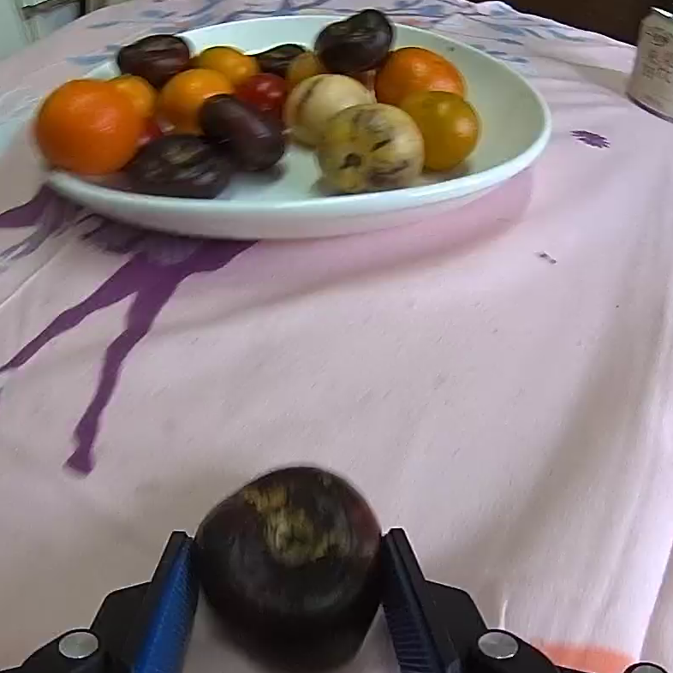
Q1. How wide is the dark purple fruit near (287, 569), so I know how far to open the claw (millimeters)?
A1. Looks like 39 mm.

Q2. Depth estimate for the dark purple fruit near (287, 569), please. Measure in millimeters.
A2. The camera is 104 mm from the dark purple fruit near (287, 569).

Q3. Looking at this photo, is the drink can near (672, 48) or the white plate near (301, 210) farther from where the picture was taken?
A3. I think the drink can.

